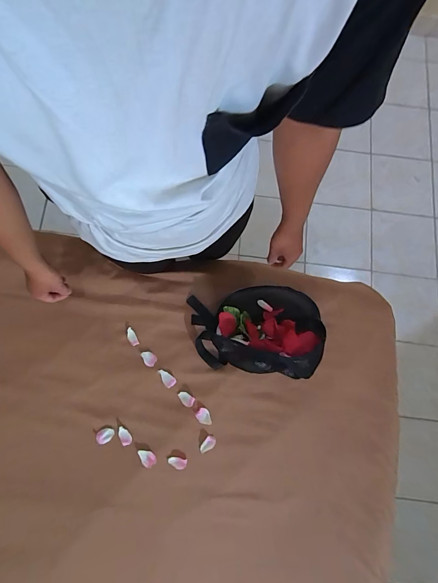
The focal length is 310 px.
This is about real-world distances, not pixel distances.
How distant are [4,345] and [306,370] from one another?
0.749 metres

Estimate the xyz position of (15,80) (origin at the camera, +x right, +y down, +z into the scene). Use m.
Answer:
(-0.125, -0.129, 0.174)

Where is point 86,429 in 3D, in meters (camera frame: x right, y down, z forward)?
(-0.298, 0.306, 0.678)

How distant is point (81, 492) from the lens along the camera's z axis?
62.9cm

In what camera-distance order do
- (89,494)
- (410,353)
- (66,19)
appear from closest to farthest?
1. (66,19)
2. (89,494)
3. (410,353)

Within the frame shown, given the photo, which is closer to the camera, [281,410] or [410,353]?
[281,410]

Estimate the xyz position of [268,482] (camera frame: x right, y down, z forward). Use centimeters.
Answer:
(10.4, 41.8, 70.7)

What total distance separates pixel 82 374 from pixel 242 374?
1.222 ft

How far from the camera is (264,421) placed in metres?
0.731

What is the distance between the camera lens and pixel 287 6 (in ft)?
0.604

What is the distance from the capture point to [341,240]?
1481mm

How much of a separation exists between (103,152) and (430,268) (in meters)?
1.606

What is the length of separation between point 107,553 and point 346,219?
1483mm

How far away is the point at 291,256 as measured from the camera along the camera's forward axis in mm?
671

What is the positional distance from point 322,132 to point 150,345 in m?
0.562

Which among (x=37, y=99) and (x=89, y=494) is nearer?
(x=37, y=99)

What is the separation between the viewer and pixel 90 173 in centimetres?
26.0

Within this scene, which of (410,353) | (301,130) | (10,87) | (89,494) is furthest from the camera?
(410,353)

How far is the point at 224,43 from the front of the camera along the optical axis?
0.193 metres

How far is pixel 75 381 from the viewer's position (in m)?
0.689

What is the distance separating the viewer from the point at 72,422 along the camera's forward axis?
2.184ft

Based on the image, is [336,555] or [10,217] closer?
[10,217]

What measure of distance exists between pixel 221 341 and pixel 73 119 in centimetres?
56.3
